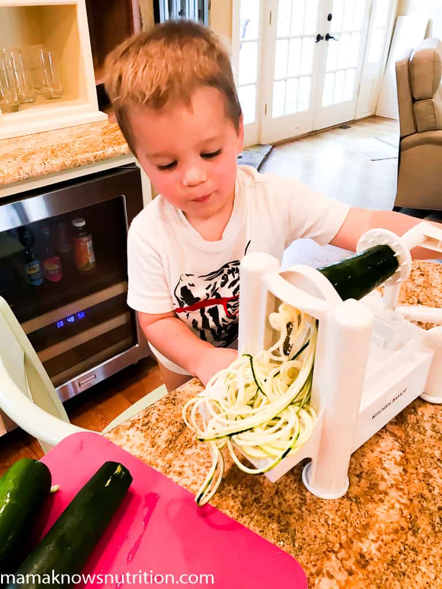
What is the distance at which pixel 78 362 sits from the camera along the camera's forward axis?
5.72 ft

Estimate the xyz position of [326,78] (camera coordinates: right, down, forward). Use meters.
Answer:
(1.18, -2.41, 5.14)

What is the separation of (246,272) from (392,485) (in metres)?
0.30

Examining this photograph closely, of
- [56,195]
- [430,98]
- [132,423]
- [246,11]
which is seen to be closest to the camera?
[132,423]

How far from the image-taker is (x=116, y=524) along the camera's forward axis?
48cm

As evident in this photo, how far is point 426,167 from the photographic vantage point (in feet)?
10.3

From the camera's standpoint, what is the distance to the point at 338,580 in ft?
1.45

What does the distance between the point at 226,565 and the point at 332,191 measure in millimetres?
3572

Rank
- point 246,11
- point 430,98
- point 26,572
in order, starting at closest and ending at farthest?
point 26,572 → point 430,98 → point 246,11

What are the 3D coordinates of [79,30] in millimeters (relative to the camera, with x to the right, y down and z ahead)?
(-474, -885, 1546)

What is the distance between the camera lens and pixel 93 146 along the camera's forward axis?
1413mm

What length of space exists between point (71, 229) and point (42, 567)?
4.32ft

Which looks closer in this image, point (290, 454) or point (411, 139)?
point (290, 454)

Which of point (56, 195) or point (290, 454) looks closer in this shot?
point (290, 454)

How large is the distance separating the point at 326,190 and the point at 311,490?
11.4ft

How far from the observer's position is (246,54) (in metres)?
4.22

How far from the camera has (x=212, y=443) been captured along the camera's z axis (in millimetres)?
456

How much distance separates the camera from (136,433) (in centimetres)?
59

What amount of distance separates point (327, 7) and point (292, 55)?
1.95 ft

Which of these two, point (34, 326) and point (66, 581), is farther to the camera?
point (34, 326)

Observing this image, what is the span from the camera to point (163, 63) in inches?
27.0

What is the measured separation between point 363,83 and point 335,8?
106 centimetres

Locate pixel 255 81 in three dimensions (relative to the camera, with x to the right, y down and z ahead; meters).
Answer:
(0.33, -2.06, 4.46)
